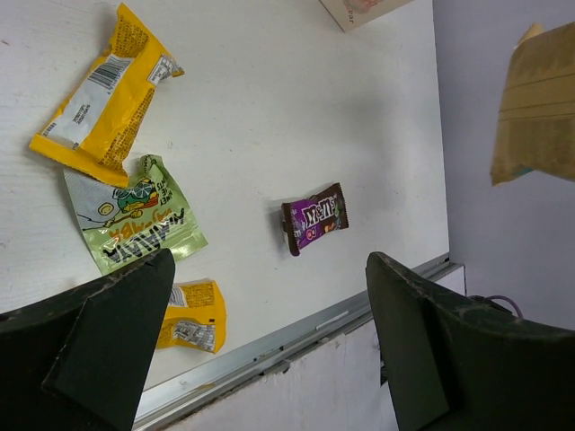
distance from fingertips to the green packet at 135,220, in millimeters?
168 millimeters

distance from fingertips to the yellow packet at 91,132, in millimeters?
176 millimeters

